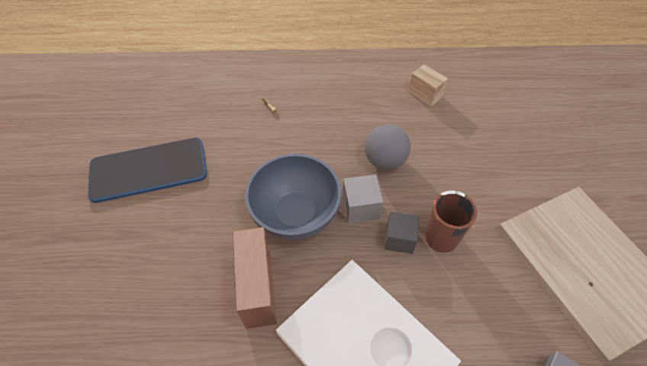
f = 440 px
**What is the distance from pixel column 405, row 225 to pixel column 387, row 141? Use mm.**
about 104 mm

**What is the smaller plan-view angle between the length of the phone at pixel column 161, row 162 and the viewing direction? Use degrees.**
about 76°

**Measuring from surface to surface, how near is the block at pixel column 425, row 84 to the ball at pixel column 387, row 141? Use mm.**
about 92 mm

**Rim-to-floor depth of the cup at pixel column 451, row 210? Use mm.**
about 62 mm

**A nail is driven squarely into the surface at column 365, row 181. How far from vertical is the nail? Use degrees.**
about 0°

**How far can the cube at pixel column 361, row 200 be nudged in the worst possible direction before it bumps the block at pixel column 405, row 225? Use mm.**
about 11 mm

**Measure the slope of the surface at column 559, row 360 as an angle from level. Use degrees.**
about 1°

